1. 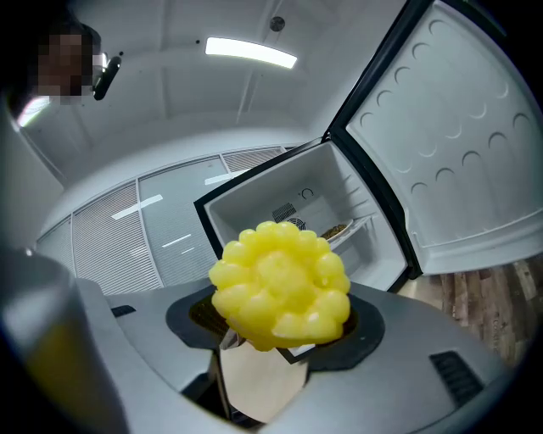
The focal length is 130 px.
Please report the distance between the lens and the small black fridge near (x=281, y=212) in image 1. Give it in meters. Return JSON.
{"value_m": 0.485}

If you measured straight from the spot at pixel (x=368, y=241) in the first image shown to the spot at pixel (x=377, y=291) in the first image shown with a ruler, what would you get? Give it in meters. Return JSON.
{"value_m": 0.387}

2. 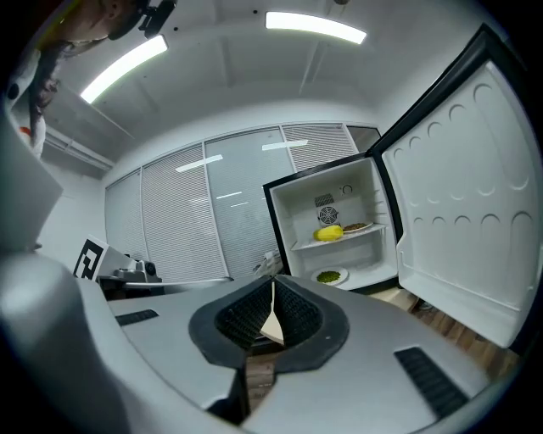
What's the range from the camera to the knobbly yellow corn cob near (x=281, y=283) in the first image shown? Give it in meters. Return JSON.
{"value_m": 0.069}

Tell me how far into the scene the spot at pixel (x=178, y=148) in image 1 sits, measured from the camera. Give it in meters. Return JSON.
{"value_m": 1.414}

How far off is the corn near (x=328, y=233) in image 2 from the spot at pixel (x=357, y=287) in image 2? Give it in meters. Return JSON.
{"value_m": 0.215}

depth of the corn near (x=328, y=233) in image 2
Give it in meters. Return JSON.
{"value_m": 0.413}

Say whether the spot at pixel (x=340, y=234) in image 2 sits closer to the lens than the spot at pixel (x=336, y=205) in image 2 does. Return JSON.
{"value": true}

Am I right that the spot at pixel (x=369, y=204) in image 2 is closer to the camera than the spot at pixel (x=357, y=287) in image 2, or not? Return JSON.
{"value": false}

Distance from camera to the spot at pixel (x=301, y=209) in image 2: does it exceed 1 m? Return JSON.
{"value": false}

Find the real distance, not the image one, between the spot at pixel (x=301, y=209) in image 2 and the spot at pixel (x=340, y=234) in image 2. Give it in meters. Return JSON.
{"value_m": 0.267}

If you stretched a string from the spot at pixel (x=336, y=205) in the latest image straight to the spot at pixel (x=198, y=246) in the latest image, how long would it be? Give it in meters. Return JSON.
{"value_m": 1.467}

